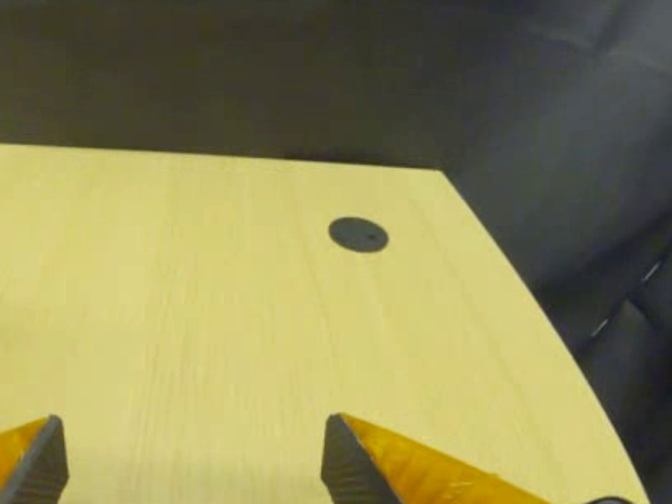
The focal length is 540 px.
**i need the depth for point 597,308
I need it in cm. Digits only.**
75.6

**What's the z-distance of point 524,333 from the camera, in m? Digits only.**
0.376

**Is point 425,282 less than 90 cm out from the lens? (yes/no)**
yes

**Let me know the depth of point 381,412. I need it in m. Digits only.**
0.290

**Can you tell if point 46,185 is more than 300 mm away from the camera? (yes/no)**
yes

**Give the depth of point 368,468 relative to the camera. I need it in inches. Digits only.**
4.8

